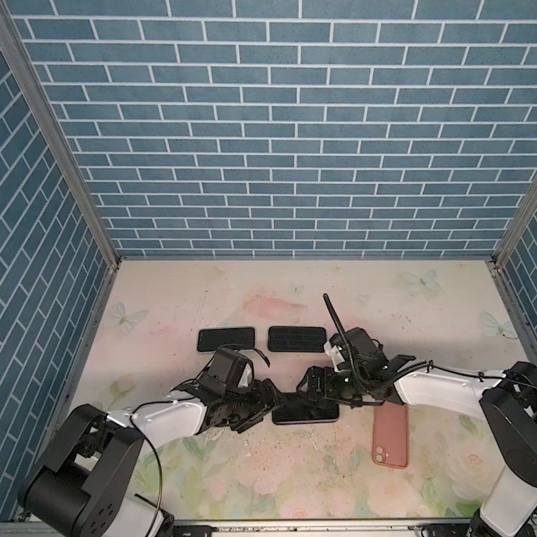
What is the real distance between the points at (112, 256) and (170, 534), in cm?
84.5
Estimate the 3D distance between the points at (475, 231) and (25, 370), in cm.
121.3
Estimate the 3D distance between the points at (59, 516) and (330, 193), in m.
0.898
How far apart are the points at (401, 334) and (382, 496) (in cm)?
40.9
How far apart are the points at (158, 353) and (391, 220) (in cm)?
73.6
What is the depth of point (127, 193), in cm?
109.5
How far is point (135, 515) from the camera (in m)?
0.573
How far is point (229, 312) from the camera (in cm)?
111.3
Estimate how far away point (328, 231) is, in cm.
119.9
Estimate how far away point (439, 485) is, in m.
0.831
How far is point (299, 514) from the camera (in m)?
0.791
